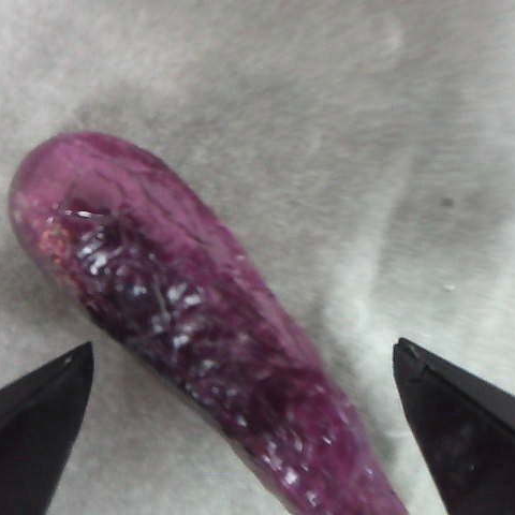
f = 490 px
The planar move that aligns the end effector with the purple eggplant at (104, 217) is 35 millimetres left and 39 millimetres up.
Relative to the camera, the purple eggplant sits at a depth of 120 millimetres.
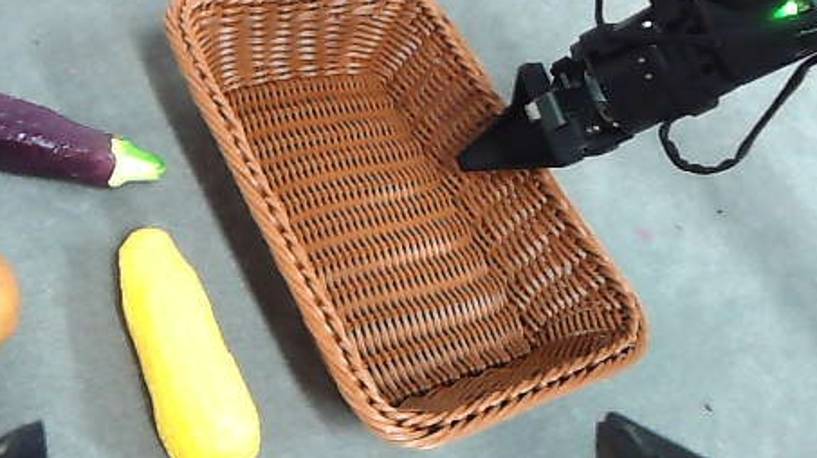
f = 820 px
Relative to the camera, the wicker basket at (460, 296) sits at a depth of 492 millimetres.
